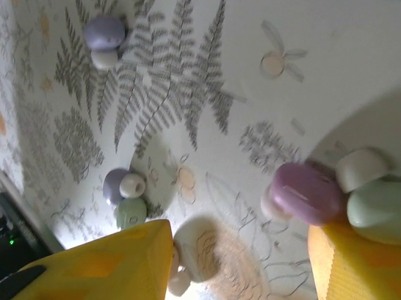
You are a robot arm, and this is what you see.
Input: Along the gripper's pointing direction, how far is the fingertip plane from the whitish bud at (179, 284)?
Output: About 2.3cm.
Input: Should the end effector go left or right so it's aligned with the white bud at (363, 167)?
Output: Confirmed: right.
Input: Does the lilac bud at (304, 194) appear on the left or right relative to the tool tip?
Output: Right!
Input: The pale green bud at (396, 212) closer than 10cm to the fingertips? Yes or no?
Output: Yes.
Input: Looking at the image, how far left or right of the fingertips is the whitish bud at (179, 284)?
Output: Estimate: 2.9cm to the left.
